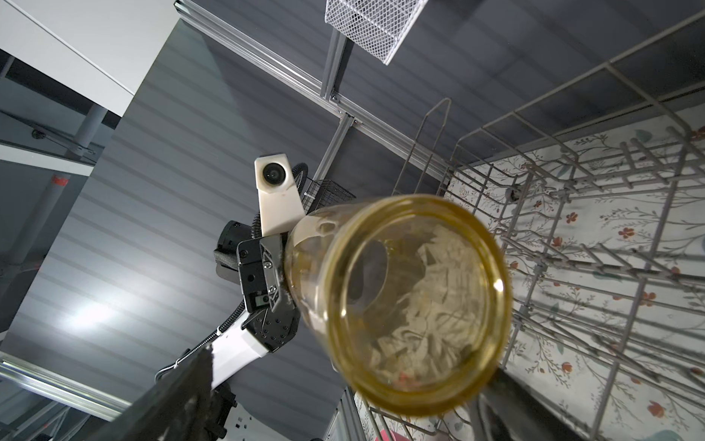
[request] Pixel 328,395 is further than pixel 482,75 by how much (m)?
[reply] Depth difference is 0.345m.
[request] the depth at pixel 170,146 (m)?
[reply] Somewhere near 0.706m.
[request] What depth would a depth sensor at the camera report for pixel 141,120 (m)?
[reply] About 0.689m from the camera.
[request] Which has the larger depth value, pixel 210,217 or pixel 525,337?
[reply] Probably pixel 210,217.
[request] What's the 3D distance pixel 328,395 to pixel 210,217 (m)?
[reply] It comes to 0.641m.
